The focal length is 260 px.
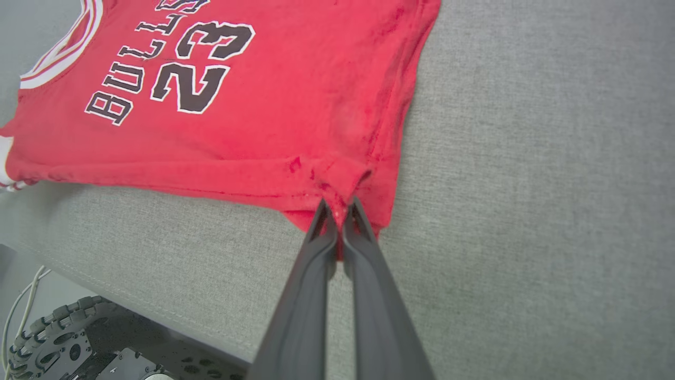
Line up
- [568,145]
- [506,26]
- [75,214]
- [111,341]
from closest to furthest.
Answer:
[568,145], [506,26], [75,214], [111,341]

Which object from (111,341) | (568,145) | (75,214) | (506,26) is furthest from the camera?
(111,341)

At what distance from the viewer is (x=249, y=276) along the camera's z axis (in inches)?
6.65

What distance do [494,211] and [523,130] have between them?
2.11 inches

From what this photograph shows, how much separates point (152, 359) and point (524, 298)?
510 mm

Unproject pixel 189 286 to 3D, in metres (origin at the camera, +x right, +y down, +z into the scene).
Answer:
(-0.104, 0.069, 0.180)

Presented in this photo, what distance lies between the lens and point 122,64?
248mm

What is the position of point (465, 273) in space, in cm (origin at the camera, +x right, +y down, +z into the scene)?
(7.2, 4.7, 14.3)

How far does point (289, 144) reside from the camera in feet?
0.57

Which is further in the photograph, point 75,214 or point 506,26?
point 75,214

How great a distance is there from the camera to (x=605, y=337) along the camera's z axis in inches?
4.88

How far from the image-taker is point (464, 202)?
5.91 inches

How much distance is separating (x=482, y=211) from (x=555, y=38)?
0.13 m

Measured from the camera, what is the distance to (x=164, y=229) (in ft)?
0.63

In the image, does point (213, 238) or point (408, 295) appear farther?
point (213, 238)

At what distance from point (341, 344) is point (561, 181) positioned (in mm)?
158

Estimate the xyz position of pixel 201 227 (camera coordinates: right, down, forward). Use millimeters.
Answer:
(-97, 28, 185)

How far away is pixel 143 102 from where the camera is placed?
221 mm

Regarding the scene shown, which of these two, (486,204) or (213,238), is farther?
(213,238)

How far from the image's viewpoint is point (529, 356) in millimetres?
131

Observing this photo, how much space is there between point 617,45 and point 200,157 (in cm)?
29.5

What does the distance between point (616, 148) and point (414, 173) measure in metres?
0.11

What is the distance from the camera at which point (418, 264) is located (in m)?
0.15
